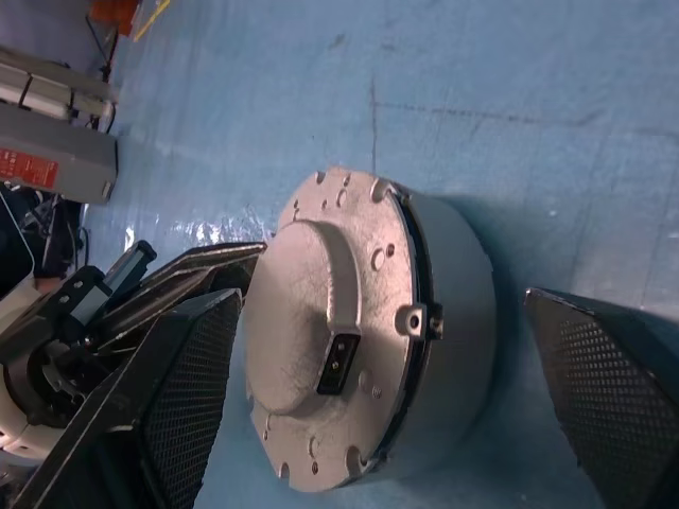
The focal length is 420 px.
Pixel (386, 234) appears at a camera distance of 10 centimeters.
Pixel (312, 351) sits 11 centimeters from the camera.
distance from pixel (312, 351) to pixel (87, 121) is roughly 81 centimeters
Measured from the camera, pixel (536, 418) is 11 centimeters away.
